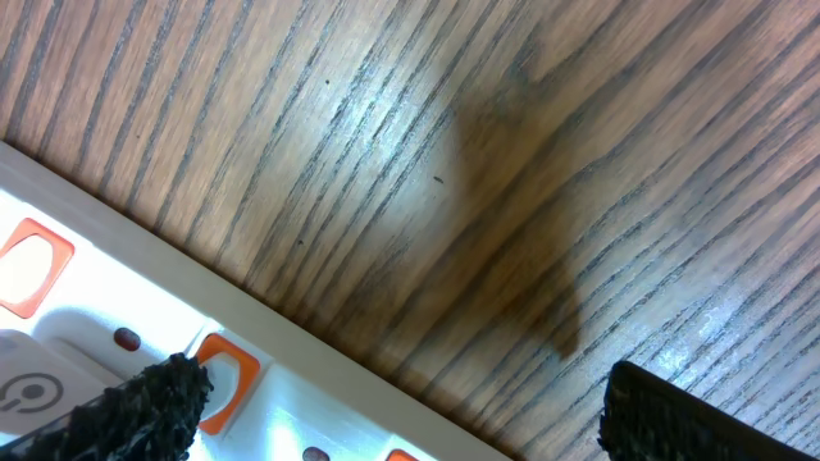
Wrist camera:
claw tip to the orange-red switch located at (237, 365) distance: 4.2cm
